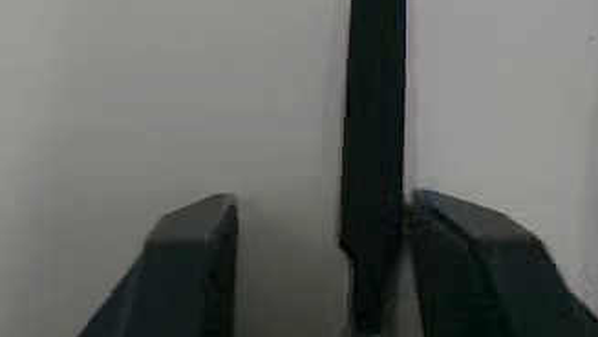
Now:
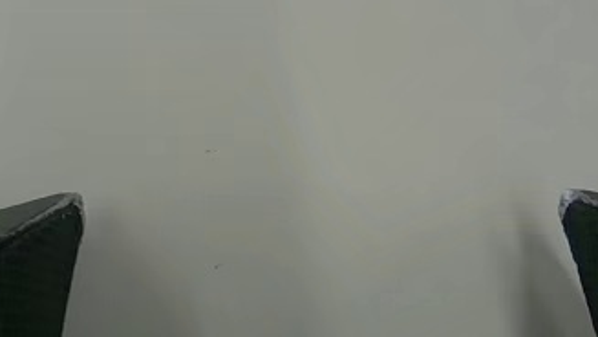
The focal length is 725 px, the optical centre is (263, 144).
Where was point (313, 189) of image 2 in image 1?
out of view
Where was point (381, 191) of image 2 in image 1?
out of view
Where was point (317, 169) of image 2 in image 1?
out of view
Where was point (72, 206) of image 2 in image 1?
on the gripper
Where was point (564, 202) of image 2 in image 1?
on the gripper
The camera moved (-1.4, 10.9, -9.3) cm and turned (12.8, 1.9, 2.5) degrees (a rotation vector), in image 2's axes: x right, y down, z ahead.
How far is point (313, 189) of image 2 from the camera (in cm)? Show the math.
Same point in image 1: out of view, so can't triangulate
Estimated depth ≈ 12.3 cm
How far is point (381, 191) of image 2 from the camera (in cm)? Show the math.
Same point in image 1: out of view, so can't triangulate
Estimated depth ≈ 12.4 cm
